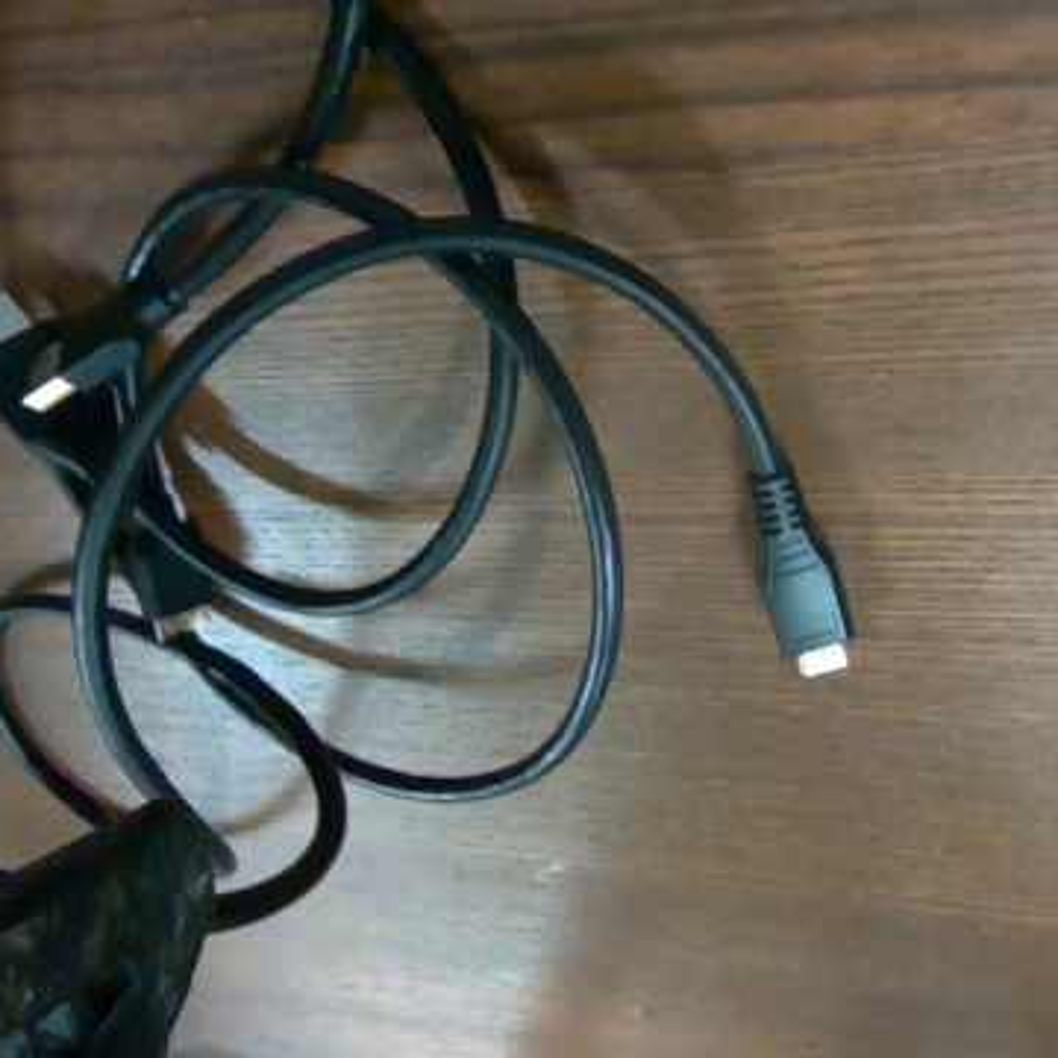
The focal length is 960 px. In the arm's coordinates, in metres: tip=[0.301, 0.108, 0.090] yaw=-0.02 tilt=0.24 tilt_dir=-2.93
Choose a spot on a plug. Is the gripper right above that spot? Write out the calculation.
Plug: at (803, 601)
Where the gripper would land: (793, 481)
Offset right in the picture ≈ 0.003 m
Offset up in the picture ≈ -0.023 m
Picture right, in the arm's axes = (cos(yaw), sin(yaw)) = (cos(-0.02), sin(-0.02)) = (1.000, -0.020)
Picture up, in the arm's axes = (-sin(yaw), cos(yaw)) = (0.020, 1.000)
Move = offset right × picture right + offset up × picture up = 0.003 × (1.000, -0.020) + (-0.023) × (0.020, 1.000) = (0.003, -0.023) m
New position = tip + move = (0.301, 0.108) + (0.003, -0.023) = (0.304, 0.085) m
Length of the move = √(0.003² + (-0.023)²) = 0.023 m
Lined up (within 0.02 m)? 0.023 ≥ 0.02, so no
